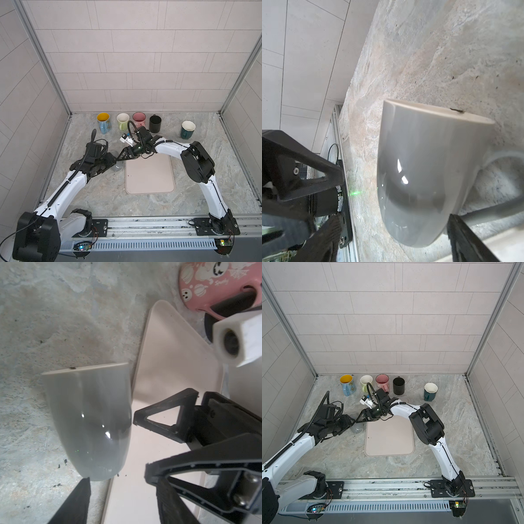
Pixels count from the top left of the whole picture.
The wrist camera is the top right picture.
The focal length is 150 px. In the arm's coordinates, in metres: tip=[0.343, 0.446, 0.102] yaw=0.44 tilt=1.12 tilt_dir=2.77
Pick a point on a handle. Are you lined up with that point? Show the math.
Handle: at (523, 179)
Spot straight below the gripper: (460, 208)
Offset right in the picture ≈ 0.050 m
Offset up in the picture ≈ 0.025 m
Picture right, in the arm's axes = (cos(yaw), sin(yaw)) = (cos(0.44), sin(0.44)) = (0.905, 0.426)
Picture up, in the arm's axes = (-sin(yaw), cos(yaw)) = (-0.426, 0.905)
Move = offset right × picture right + offset up × picture up = 0.050 × (0.905, 0.426) + 0.025 × (-0.426, 0.905) = (0.035, 0.044) m
Goal = tip + move = (0.343, 0.446) + (0.035, 0.044) = (0.378, 0.490) m
Distance to move = √(0.035² + 0.044²) = 0.056 m
Lined up (within 0.02 m)? 0.056 ≥ 0.02, so no
